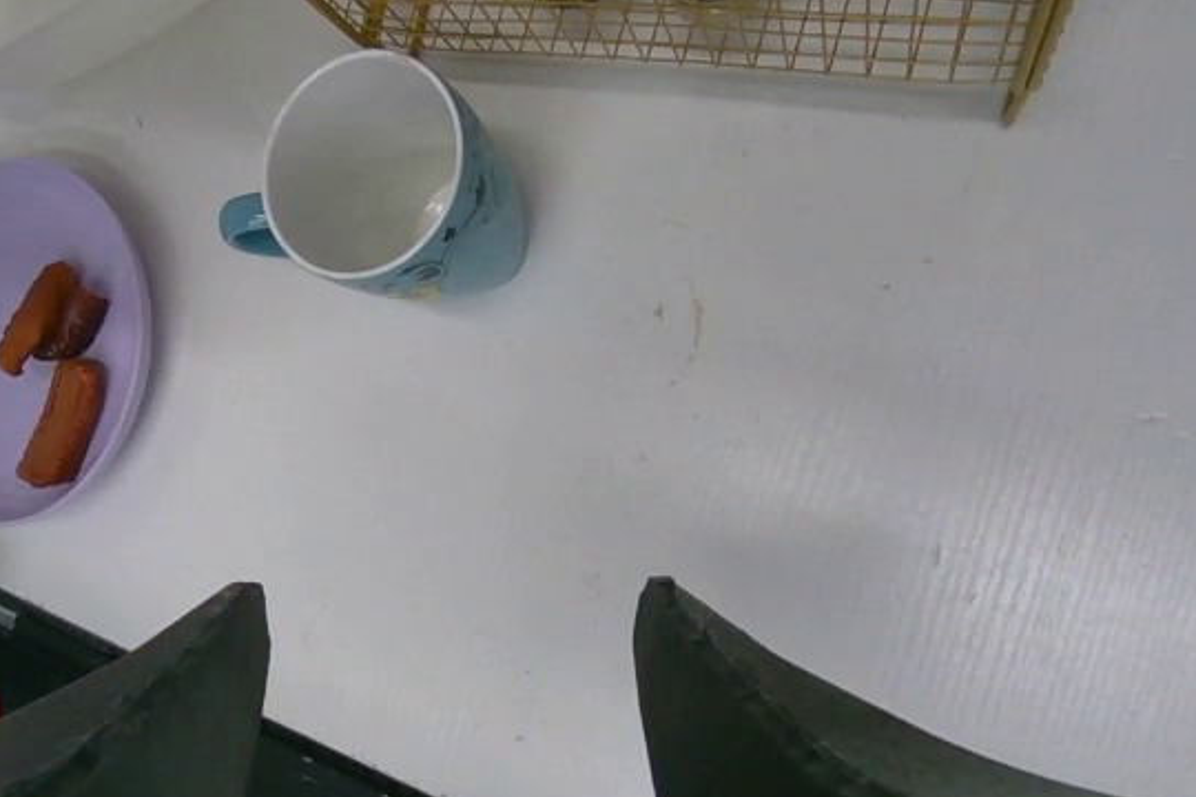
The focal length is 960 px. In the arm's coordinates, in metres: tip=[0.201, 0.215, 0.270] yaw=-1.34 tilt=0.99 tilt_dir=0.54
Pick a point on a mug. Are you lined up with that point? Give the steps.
Mug: pixel (390, 200)
Spot straight below the gripper: (727, 551)
Offset right in the image ~ -0.132 m
Offset up in the image ~ 0.150 m
Image right, in the arm's axes = (cos(yaw), sin(yaw)) = (cos(-1.34), sin(-1.34)) = (0.229, -0.973)
Image up, in the arm's axes = (-sin(yaw), cos(yaw)) = (0.973, 0.229)
Move = offset right * image right + offset up * image up = -0.132 * (0.229, -0.973) + 0.150 * (0.973, 0.229) = (0.116, 0.163) m
New position = tip + move = (0.201, 0.215) + (0.116, 0.163) = (0.317, 0.378) m
Length of the move = sqrt(0.116**2 + 0.163**2) = 0.200 m
Lined up (within 0.02 m)? 0.200 >= 0.02, so no
